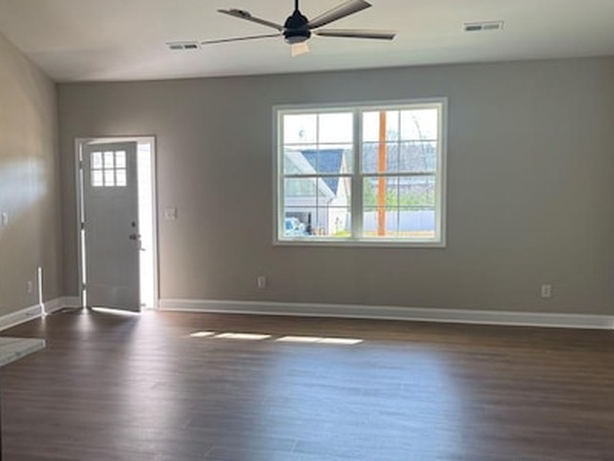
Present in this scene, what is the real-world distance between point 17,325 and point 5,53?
285cm

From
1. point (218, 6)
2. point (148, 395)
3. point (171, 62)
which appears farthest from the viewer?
point (171, 62)

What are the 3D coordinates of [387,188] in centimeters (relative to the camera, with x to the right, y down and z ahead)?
(87, -46, 709)

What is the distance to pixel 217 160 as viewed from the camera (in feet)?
23.9

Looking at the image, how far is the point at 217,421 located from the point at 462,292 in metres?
3.82

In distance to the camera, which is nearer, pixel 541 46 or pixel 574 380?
pixel 574 380

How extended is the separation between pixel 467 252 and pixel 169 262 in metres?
3.36

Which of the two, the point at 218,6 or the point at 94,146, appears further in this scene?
the point at 94,146

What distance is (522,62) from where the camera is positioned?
22.0ft

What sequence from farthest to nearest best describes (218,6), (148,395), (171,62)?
1. (171,62)
2. (218,6)
3. (148,395)

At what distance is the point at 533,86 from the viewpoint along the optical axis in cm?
670

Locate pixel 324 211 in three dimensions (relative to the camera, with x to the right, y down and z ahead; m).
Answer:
(0.19, -0.22, 7.24)

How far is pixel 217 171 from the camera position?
7.30 m

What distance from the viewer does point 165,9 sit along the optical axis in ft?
19.1

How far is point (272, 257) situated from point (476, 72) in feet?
9.63

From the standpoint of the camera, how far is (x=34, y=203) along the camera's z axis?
274 inches

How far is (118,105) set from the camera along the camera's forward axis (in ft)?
24.3

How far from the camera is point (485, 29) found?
6.11 m

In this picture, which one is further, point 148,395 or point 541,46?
point 541,46

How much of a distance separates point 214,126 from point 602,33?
4.01 m

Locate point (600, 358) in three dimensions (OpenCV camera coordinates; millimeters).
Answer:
(2432, 1067, 5550)

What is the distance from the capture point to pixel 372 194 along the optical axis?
7116mm

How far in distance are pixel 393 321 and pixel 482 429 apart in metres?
3.06
